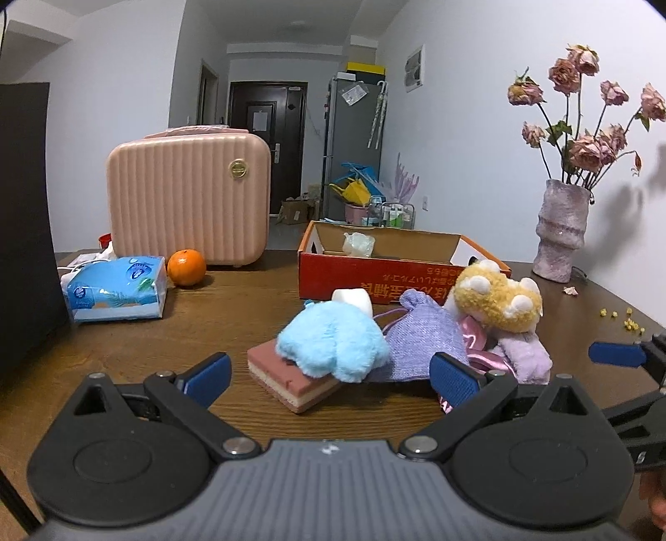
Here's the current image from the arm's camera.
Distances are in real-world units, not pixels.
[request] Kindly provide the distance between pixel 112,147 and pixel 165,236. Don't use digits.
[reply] Two hundred fifty-nine centimetres.
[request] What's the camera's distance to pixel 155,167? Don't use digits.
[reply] Forty-four centimetres.
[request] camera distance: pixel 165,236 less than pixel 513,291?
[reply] No.
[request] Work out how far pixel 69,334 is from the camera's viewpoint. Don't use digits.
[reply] Twenty-nine centimetres.
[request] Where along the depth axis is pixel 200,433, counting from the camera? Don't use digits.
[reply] Six centimetres.
